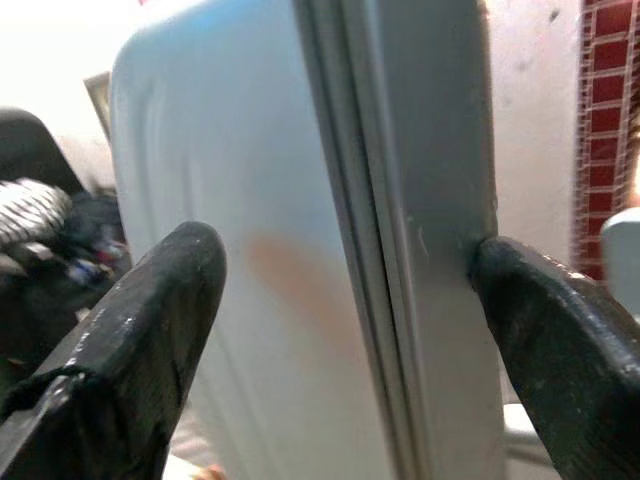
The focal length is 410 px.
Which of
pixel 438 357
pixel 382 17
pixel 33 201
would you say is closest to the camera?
pixel 382 17

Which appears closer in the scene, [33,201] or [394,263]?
[394,263]

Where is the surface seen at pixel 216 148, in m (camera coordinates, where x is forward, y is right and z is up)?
(0.112, -0.029, 0.025)

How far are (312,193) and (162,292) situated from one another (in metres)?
0.043

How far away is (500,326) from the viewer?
0.286 ft

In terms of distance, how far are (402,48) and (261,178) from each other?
0.046m

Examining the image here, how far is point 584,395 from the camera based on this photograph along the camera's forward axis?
63mm

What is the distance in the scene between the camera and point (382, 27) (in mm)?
78

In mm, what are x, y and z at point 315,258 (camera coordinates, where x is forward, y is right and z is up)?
(105, -1, -6)

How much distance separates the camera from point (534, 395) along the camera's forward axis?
7.6 cm

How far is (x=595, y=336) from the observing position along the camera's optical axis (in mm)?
61

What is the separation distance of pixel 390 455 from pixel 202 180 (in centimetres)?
9.9

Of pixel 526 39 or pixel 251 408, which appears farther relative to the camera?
pixel 526 39

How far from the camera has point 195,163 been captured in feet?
0.396

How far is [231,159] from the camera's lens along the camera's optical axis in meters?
0.109

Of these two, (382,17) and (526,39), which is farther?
(526,39)

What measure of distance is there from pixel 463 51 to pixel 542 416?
0.249ft

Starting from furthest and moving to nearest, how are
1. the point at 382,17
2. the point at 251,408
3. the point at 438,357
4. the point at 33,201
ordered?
the point at 33,201
the point at 251,408
the point at 438,357
the point at 382,17

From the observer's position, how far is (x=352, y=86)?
0.084 meters

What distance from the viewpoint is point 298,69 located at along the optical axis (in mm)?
86

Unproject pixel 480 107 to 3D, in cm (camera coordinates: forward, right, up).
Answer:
(9.5, 3.8, 3.1)

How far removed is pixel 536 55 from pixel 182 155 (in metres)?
0.724

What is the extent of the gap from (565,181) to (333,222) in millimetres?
750
